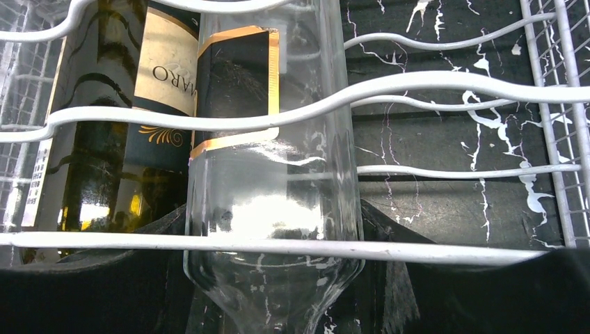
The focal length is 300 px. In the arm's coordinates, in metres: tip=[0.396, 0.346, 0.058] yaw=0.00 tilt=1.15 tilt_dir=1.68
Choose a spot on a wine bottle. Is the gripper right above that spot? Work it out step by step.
Wine bottle: pixel (109, 181)
Spot straight below the gripper: (279, 205)
Offset right in the image ≈ -0.064 m
Offset up in the image ≈ 0.007 m
Image right, in the arm's axes = (cos(yaw), sin(yaw)) = (cos(0.00), sin(0.00)) = (1.000, 0.000)
Image up, in the arm's axes = (-sin(yaw), cos(yaw)) = (0.000, 1.000)
Move = offset right * image right + offset up * image up = -0.064 * (1.000, 0.000) + 0.007 * (0.000, 1.000) = (-0.064, 0.007) m
New position = tip + move = (0.396, 0.346) + (-0.064, 0.007) = (0.332, 0.353) m
Distance to move = sqrt((-0.064)^2 + 0.007^2) = 0.064 m
Lined up (within 0.02 m)? 0.064 >= 0.02, so no
